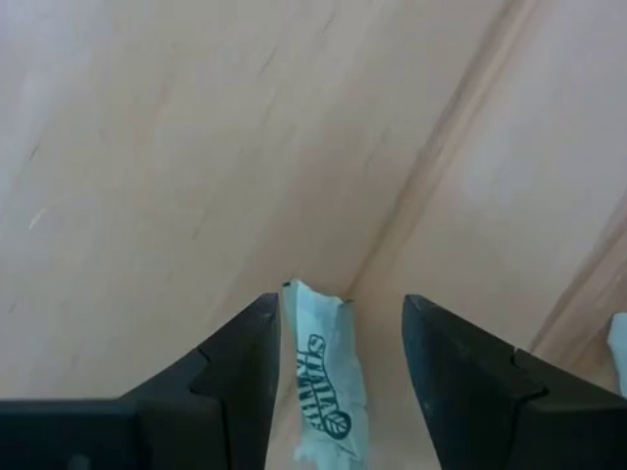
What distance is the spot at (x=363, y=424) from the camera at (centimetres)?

12.4 centimetres.

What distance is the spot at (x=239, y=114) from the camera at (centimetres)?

12.5 centimetres.

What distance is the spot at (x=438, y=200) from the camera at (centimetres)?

12.4 centimetres.

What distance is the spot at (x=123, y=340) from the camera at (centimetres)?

13.2 centimetres.

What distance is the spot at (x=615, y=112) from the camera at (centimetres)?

12.0 centimetres.

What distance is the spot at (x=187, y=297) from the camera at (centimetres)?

13.0 centimetres.

